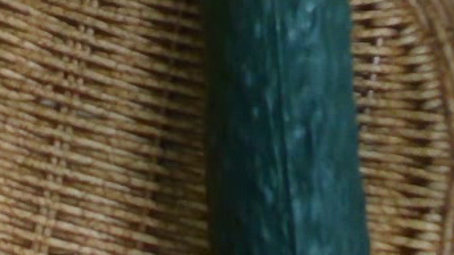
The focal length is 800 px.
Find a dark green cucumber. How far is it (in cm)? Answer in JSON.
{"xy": [284, 185], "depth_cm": 19.5}
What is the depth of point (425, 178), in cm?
22.8
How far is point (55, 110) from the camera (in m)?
0.24
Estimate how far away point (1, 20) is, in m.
0.24
